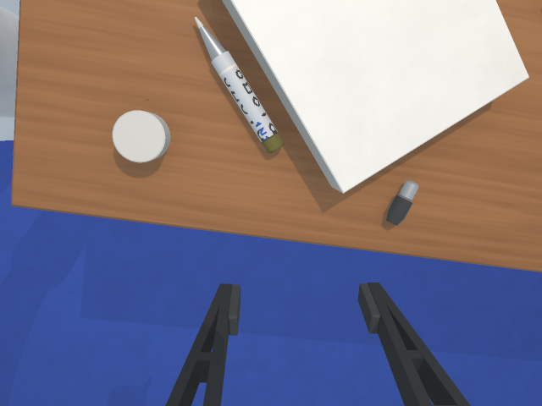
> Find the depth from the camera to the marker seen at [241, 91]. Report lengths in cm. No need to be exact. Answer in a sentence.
The camera is separated from the marker seen at [241, 91] by 26 cm.
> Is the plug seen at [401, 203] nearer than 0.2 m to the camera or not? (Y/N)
N.
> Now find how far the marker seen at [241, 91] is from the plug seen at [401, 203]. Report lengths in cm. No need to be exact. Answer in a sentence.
A straight line from the plug seen at [401, 203] to the marker seen at [241, 91] would be 14 cm long.
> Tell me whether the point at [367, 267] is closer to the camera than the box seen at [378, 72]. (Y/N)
N.
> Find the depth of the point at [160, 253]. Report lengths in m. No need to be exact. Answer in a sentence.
From the lens, the point at [160, 253] is about 1.03 m away.
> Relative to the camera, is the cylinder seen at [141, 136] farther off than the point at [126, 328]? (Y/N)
N.
